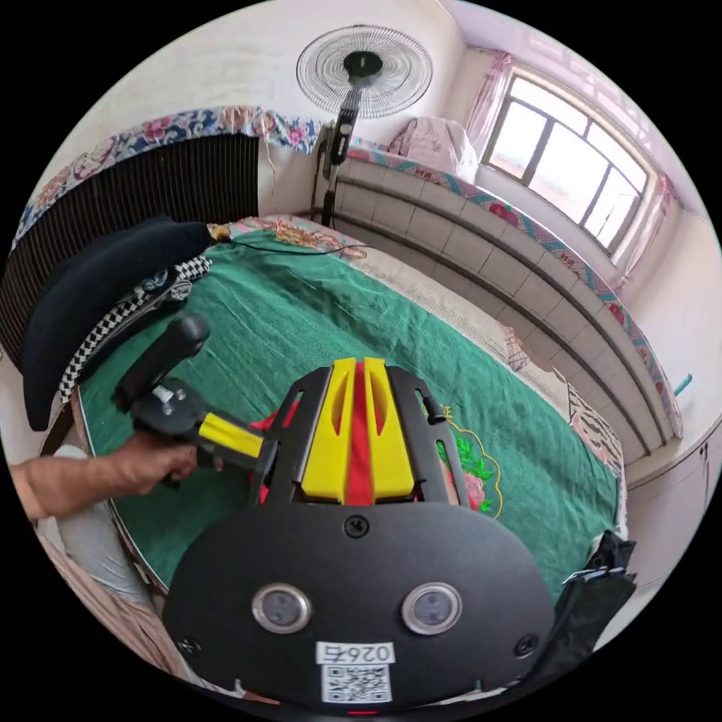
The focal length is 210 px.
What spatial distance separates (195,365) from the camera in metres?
0.471

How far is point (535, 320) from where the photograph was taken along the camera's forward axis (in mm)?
1337

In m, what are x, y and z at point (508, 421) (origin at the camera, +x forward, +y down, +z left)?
(0.564, 0.173, -0.465)

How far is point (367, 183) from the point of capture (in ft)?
4.341

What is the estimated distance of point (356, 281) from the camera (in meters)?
0.782

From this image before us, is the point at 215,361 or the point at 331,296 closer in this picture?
the point at 215,361

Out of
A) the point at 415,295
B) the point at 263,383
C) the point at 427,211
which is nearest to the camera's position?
the point at 263,383

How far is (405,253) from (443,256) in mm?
313

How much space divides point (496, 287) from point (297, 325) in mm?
1558

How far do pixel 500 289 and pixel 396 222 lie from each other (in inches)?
38.76

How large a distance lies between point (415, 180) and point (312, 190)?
3.093 feet

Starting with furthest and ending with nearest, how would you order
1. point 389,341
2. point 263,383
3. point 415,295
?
point 415,295
point 389,341
point 263,383

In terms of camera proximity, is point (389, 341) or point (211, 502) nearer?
point (211, 502)

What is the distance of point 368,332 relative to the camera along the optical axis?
66.2 centimetres

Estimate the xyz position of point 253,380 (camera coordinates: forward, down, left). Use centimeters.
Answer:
(49.1, 3.3, 27.3)

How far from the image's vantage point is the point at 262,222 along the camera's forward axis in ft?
3.230

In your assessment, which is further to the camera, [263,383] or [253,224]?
[253,224]

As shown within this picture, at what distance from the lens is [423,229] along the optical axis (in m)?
1.407

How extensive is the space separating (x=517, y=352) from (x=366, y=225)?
5.034ft

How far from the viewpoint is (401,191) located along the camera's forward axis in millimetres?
1264

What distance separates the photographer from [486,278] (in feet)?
4.588

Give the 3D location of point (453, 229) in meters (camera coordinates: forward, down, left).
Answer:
(1.288, -1.022, -0.676)

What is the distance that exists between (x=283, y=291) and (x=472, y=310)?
2.745 ft
